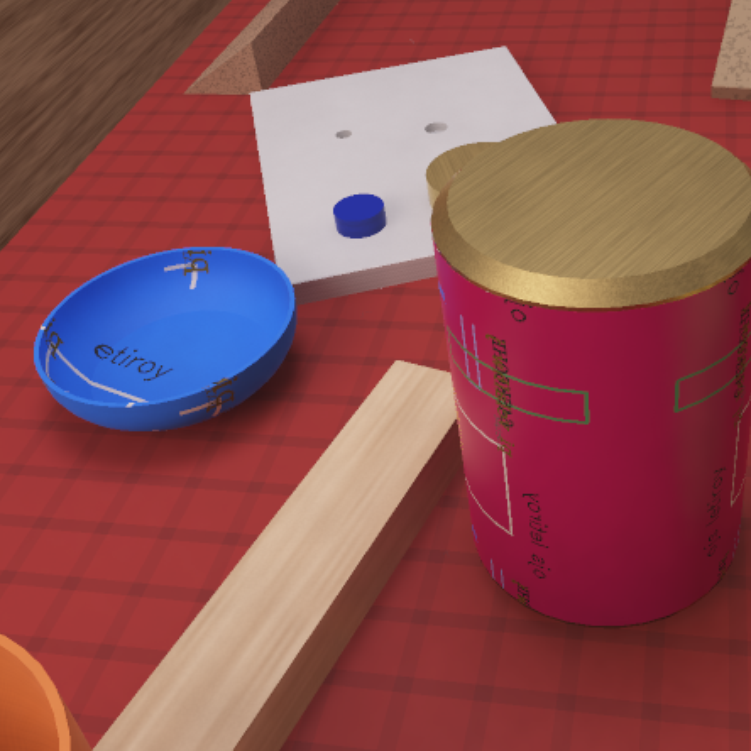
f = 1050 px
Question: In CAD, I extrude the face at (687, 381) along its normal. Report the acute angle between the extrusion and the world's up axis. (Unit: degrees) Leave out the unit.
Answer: 90

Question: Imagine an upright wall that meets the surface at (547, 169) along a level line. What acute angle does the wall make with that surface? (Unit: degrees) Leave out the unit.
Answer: 90

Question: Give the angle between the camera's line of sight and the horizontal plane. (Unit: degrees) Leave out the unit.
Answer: 40

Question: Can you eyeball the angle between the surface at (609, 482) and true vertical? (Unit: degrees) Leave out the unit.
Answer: 0

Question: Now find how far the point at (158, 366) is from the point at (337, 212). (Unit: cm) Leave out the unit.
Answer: 9.3

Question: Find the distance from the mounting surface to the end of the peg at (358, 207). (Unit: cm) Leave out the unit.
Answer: 0.8

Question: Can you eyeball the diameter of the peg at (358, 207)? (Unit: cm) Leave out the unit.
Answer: 2.0

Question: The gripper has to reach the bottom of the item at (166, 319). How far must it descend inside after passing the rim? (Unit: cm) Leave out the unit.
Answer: 2.0

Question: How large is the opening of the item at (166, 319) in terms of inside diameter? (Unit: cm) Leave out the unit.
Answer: 8.3

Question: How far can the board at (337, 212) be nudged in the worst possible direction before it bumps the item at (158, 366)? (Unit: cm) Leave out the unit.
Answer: 0.7

